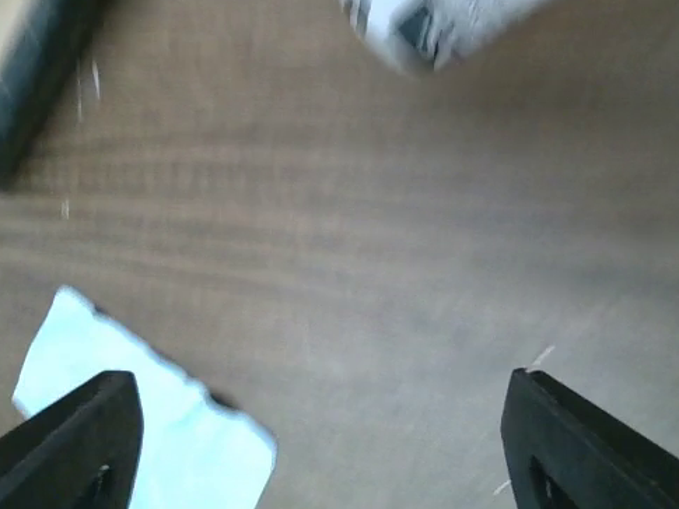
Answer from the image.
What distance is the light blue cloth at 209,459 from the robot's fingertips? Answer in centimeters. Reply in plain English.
The light blue cloth at 209,459 is located 16.3 centimeters from the end effector's fingertips.

